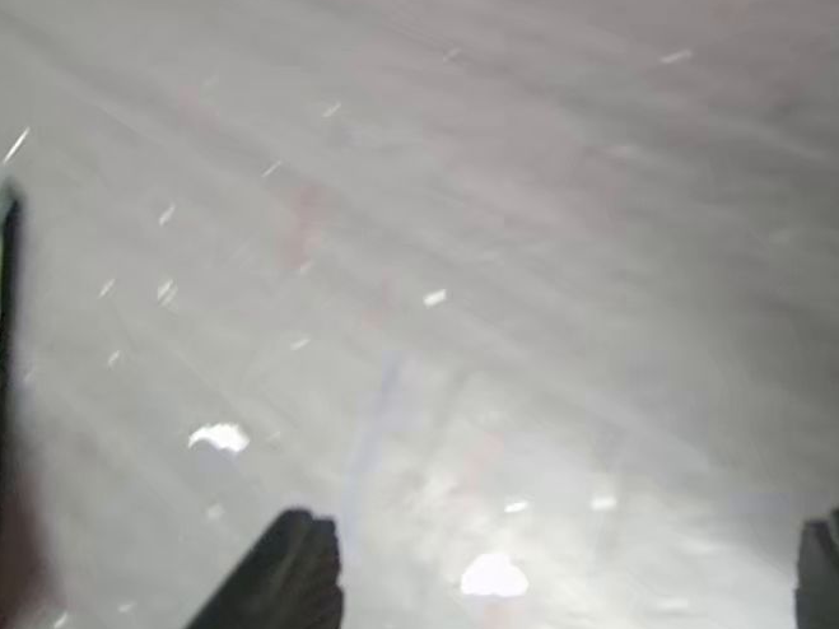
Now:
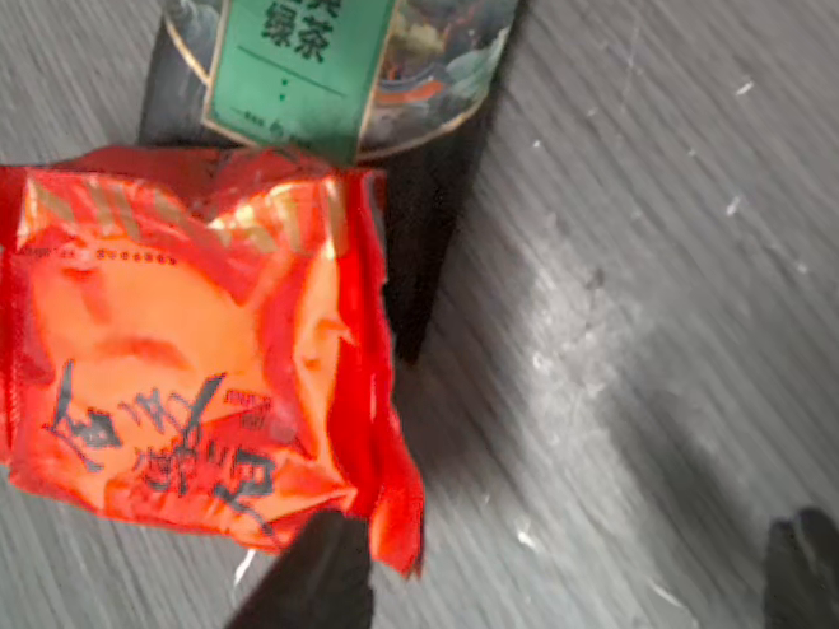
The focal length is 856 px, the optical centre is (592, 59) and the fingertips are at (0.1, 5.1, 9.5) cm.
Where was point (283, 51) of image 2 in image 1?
out of view
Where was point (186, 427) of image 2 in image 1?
out of view
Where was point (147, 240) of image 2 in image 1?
out of view
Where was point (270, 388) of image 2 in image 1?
out of view
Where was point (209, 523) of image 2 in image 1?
out of view
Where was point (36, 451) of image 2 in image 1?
out of view
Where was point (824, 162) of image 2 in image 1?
[142, 308]
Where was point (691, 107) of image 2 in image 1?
[88, 311]
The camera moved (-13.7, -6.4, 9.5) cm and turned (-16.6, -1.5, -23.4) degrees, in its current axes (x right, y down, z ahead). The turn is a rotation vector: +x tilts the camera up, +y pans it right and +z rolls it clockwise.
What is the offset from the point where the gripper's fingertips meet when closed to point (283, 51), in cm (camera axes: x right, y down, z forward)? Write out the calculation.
In image 1: out of view, so can't triangulate
Depth by eye ~ 14.5 cm
Right of the camera = (x - centre x) * depth / focal length = (283 - 592) * 14.5 / 856 = -5.2 cm
Down from the camera = (y - centre y) * depth / focal length = (51 - 59) * 14.5 / 856 = -0.1 cm
Offset = (right, down, depth) - fingertips = (-5.2, -0.1, 14.5) - (0.1, 5.1, 9.5) = (-5.3, -5.2, 5.0) cm
Between the fingers? no
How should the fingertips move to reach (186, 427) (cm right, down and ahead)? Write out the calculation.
In image 1: out of view, so can't triangulate
Depth by eye ~ 13.2 cm
Right of the camera ~ -6.2 cm
Down from the camera ~ 5.3 cm
Offset = (right, down, depth) - fingertips = (-6.2, 5.3, 13.2) - (0.1, 5.1, 9.5) = (-6.3, 0.2, 3.7) cm
Between the fingers? no
